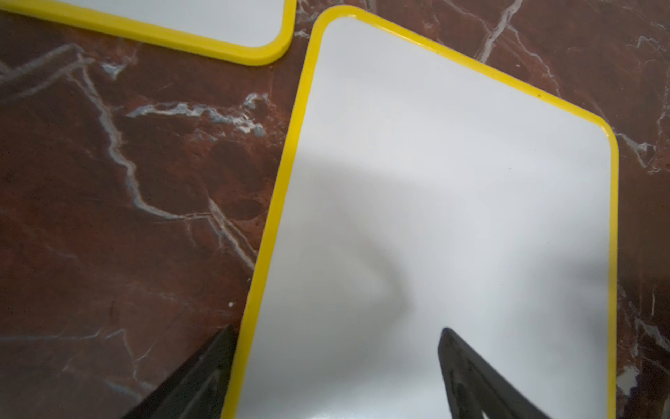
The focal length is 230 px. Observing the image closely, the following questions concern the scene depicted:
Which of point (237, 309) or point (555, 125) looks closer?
point (237, 309)

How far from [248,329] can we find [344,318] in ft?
0.136

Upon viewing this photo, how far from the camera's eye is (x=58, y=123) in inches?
3.65

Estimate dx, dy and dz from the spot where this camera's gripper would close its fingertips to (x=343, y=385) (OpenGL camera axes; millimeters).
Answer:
(5, -23, -9)

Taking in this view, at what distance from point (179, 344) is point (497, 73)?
0.704ft

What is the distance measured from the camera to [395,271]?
0.116 m

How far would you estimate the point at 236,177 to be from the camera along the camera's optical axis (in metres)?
0.106

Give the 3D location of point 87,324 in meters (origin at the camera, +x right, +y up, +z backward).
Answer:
(-0.092, -0.041, -0.088)

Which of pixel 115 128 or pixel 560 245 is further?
pixel 560 245

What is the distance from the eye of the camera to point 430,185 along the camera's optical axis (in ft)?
0.409

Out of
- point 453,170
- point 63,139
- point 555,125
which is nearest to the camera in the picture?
point 63,139

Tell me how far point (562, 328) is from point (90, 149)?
9.84 inches

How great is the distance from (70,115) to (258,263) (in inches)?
3.67

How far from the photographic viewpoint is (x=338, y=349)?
10.6 cm

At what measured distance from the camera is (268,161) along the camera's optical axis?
0.110m

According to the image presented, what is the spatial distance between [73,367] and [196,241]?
2.26 inches

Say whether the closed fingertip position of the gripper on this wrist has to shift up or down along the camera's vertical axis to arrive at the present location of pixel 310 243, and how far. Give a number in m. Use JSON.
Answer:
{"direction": "up", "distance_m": 0.035}

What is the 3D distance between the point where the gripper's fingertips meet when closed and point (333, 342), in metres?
0.012

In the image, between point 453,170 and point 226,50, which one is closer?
point 226,50

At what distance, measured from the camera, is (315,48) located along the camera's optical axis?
11.9 centimetres

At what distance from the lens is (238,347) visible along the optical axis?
97 millimetres

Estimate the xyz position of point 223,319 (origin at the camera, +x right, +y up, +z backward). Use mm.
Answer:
(-46, -44, -98)

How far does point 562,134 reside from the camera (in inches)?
6.00

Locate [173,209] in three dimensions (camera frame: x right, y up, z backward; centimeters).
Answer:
(-6.7, -0.1, -9.9)

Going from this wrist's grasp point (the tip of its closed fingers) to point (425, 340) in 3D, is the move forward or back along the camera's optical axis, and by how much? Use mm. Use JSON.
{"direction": "forward", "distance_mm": 21}

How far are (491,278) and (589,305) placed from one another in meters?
0.074

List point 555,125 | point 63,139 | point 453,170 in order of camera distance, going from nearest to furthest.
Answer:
1. point 63,139
2. point 453,170
3. point 555,125
